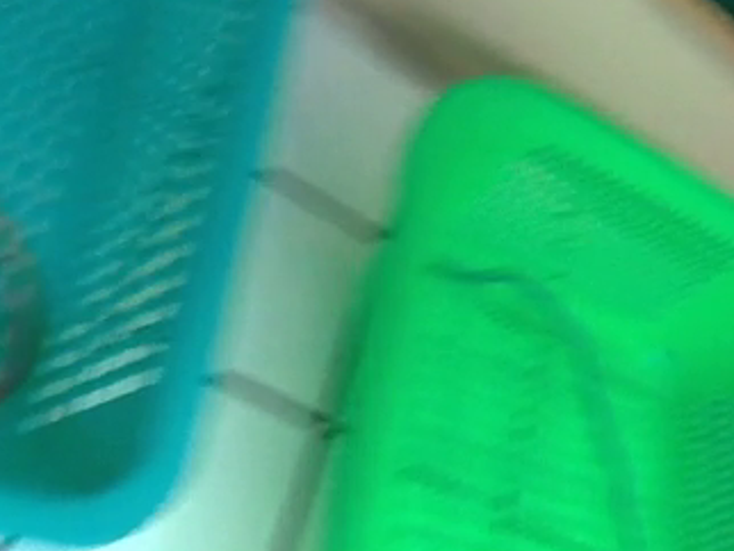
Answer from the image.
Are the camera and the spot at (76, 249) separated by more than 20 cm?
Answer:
Yes
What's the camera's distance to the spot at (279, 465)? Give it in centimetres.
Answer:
36.4
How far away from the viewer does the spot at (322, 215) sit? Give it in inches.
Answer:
16.7
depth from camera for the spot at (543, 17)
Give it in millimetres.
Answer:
479
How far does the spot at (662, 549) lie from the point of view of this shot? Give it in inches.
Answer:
17.4
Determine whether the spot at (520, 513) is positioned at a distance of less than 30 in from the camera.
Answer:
Yes
